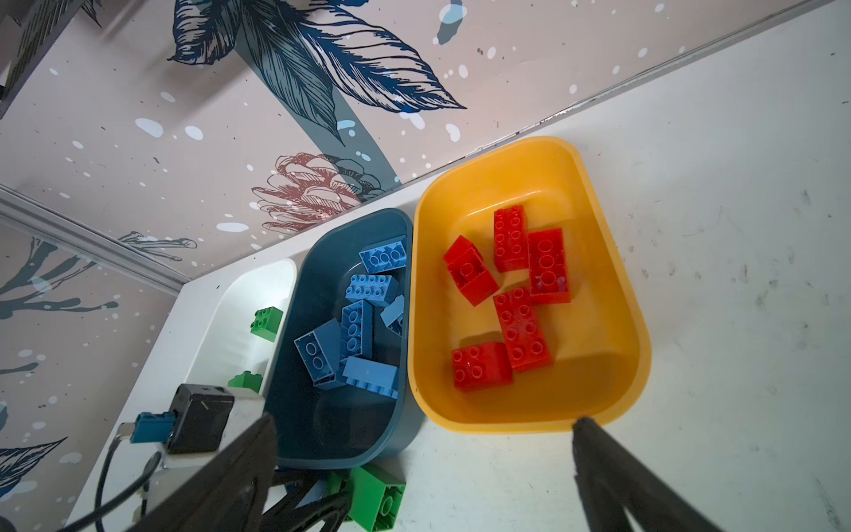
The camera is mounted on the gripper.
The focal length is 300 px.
[request] To spot the green lego seen at (267, 318) near the beginning of an edge-to-edge sweep of the photo, should the sweep begin at the right or left edge?
A: right
B: left
[reply] B
[request] Would turning the camera to the left make the green lego seen at (267, 318) drift toward the edge of the frame?
A: yes
B: no
[reply] B
